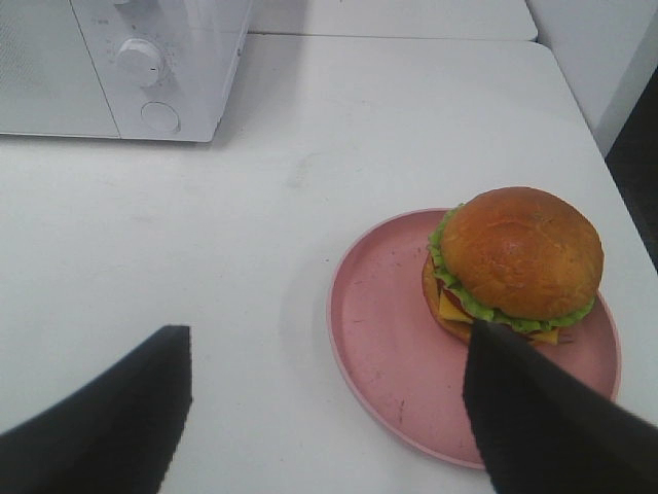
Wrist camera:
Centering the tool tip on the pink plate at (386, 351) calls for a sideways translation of 47 millimeters right.
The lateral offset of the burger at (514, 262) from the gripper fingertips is 123 millimeters right.
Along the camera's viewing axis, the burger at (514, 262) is 329 millimeters out.
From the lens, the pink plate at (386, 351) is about 380 millimeters away.
